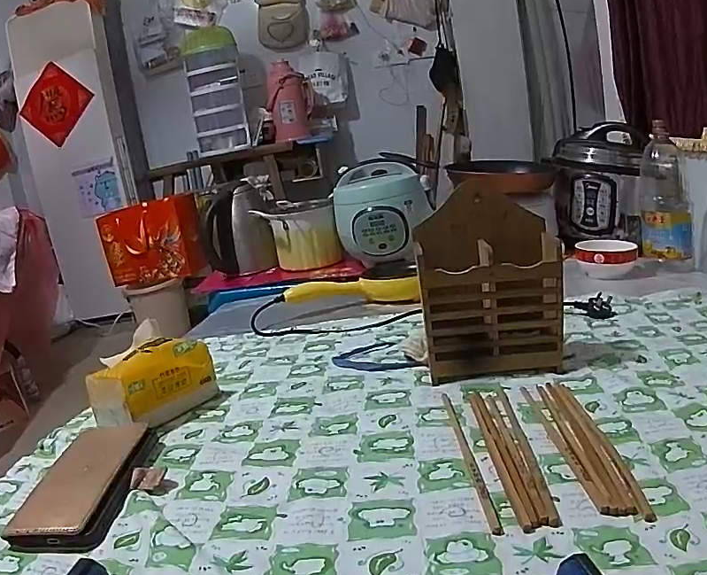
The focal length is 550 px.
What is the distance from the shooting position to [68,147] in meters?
2.40

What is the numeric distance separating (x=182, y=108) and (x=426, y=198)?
1.96 metres

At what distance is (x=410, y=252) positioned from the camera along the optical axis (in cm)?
116.7

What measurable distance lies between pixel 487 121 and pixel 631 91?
1304mm

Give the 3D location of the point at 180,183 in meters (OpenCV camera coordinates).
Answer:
(-0.812, -0.520, 2.491)

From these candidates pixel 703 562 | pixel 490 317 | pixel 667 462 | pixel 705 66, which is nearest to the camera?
pixel 703 562

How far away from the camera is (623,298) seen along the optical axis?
2.549 feet

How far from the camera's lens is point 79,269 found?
264.7 cm

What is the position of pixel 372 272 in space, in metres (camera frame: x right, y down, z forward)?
(0.035, -0.027, 0.981)

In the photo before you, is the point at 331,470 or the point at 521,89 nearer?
the point at 331,470

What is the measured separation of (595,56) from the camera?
2353 mm

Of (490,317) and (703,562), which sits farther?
(490,317)

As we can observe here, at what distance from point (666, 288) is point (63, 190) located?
8.677 feet

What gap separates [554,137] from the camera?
2.49 m

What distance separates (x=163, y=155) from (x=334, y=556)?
2.78 m

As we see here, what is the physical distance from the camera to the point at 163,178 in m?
2.35

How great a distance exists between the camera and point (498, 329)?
53.5cm

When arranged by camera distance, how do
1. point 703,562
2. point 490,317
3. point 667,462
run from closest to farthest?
point 703,562 → point 667,462 → point 490,317

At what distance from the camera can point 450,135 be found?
256.1cm

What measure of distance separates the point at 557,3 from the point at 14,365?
287.4 centimetres

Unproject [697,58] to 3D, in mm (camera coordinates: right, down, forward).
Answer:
(641, -476, 826)

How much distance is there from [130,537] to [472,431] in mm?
286

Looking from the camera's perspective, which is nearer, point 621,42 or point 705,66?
point 705,66
